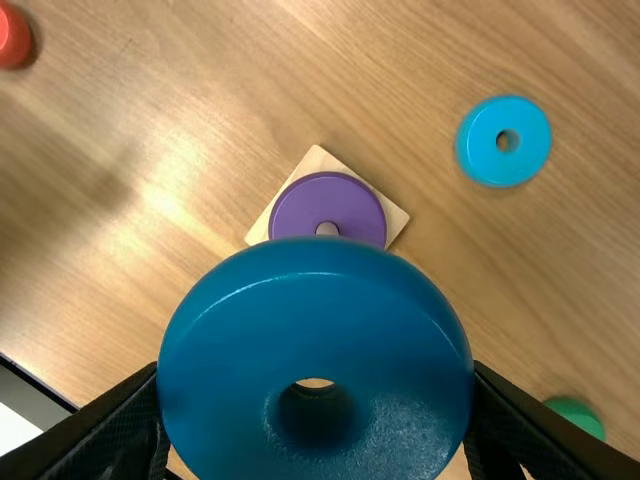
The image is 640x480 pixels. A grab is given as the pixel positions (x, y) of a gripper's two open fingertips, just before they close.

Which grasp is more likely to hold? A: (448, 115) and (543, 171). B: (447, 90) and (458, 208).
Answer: A

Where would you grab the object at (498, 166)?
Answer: [[490, 82], [502, 200]]

